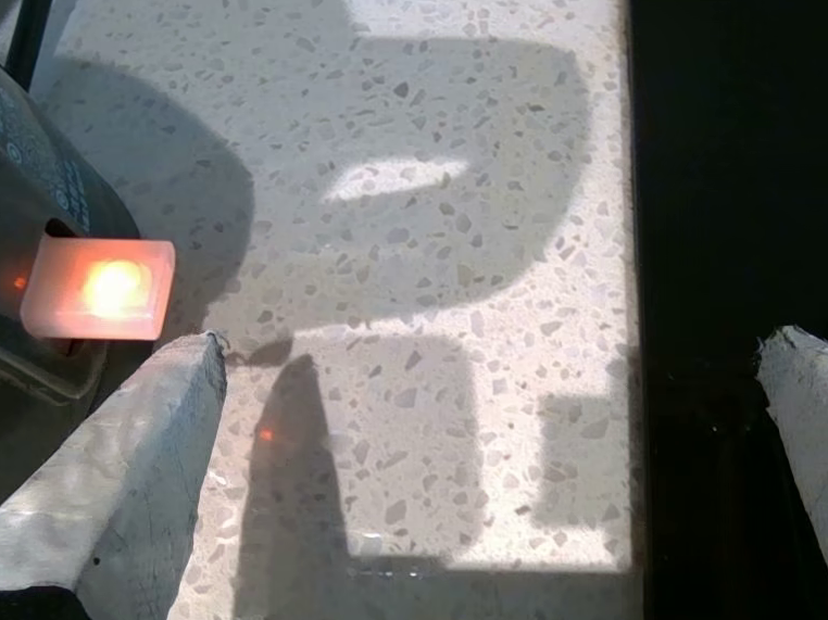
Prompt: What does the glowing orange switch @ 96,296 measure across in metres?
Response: 0.024

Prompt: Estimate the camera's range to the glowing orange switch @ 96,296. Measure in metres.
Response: 0.117

